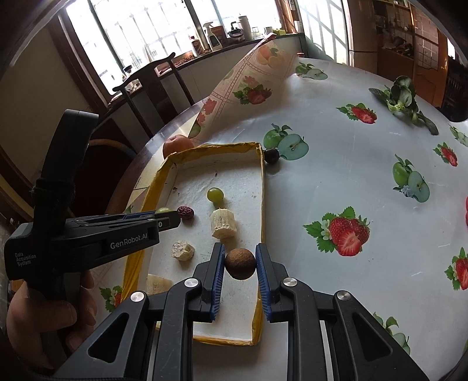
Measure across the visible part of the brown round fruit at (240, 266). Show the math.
True span ≈ 2.1 cm
Opposite edges: (240, 248), (240, 280)
Apparent span = 280 - 248 = 32 px
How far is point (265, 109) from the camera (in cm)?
36.7
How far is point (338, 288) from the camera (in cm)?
17.3
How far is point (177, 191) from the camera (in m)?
0.328
